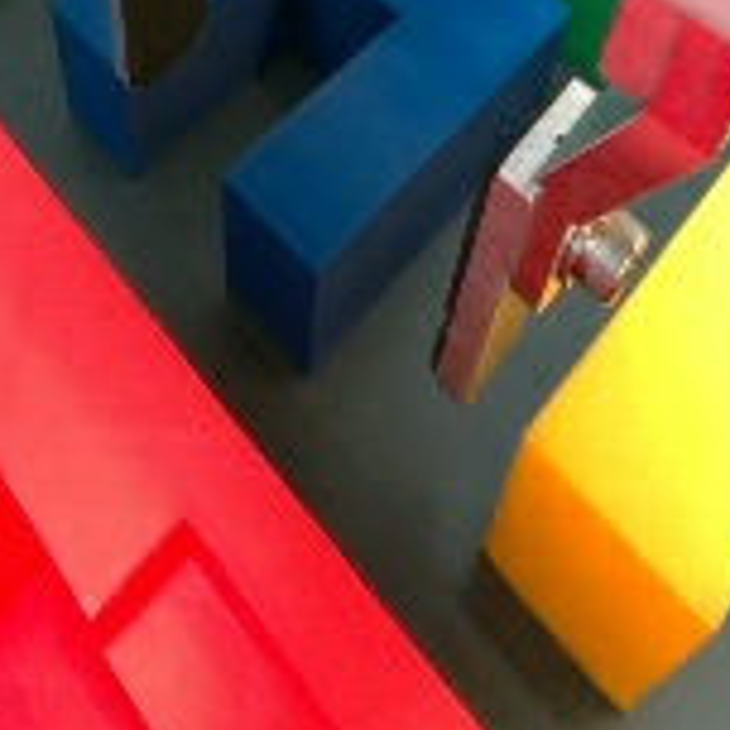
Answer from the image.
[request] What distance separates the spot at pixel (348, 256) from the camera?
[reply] About 0.169 metres from the camera.
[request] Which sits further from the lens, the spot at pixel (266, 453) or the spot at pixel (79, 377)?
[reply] The spot at pixel (266, 453), I'd say.
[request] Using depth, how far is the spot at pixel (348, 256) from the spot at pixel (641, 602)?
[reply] They're about 0.077 metres apart.
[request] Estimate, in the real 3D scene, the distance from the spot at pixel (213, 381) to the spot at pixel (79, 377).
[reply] It comes to 0.066 metres.
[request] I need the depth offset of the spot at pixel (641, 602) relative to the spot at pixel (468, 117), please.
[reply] Roughly -0.046 metres.
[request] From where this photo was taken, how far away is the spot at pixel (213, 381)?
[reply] Roughly 0.180 metres.
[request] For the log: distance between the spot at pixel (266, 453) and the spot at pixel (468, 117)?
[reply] ~0.078 metres
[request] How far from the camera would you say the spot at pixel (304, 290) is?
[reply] It's roughly 0.166 metres from the lens.
